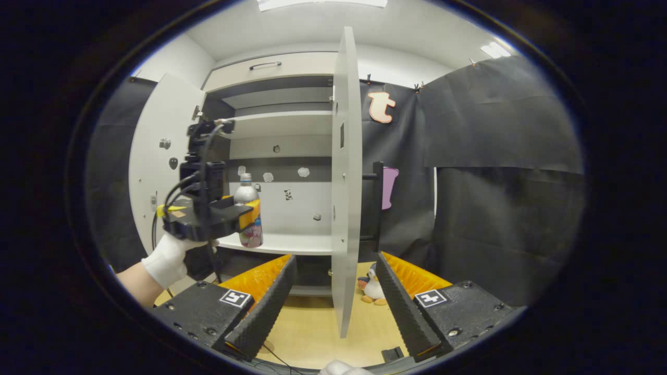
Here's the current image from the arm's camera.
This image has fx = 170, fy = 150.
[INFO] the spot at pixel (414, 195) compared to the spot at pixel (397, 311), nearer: The spot at pixel (397, 311).
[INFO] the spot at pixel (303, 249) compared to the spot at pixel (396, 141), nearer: The spot at pixel (303, 249).
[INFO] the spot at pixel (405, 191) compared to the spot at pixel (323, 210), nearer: The spot at pixel (323, 210).
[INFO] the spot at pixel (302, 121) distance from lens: 49.1 cm.
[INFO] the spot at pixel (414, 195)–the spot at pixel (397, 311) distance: 106.9 cm.
